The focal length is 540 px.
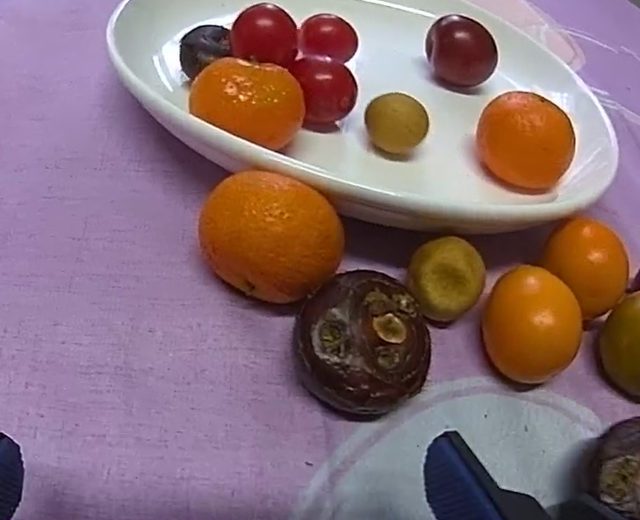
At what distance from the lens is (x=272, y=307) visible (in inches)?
6.69

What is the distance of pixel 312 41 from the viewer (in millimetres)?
257

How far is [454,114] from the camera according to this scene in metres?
0.266

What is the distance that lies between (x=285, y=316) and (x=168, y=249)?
0.047 metres

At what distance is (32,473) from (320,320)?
0.088 m

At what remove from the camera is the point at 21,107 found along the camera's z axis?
0.216 meters

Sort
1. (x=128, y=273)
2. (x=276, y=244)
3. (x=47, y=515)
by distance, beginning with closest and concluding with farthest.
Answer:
(x=47, y=515)
(x=276, y=244)
(x=128, y=273)

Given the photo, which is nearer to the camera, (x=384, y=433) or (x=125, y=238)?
(x=384, y=433)

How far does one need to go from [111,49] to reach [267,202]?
108mm

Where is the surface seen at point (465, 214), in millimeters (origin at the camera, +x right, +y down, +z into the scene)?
(46, -15, 166)

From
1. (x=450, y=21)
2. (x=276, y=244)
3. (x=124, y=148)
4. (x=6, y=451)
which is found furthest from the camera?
(x=450, y=21)

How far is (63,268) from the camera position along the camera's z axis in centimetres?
16.4

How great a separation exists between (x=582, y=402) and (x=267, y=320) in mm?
115

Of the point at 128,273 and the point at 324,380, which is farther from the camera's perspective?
the point at 128,273

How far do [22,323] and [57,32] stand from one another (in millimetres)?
201

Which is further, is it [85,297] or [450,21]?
[450,21]

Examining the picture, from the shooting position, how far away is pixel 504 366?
161 mm

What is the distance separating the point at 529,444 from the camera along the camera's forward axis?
15.7cm

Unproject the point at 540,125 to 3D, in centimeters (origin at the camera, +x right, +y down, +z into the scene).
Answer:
(9.4, -5.6, 21.0)

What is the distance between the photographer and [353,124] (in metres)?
0.239

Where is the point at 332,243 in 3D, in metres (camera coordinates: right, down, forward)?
(0.004, -0.005, 0.157)

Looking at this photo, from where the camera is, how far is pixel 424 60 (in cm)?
30.5

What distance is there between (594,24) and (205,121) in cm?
44.1
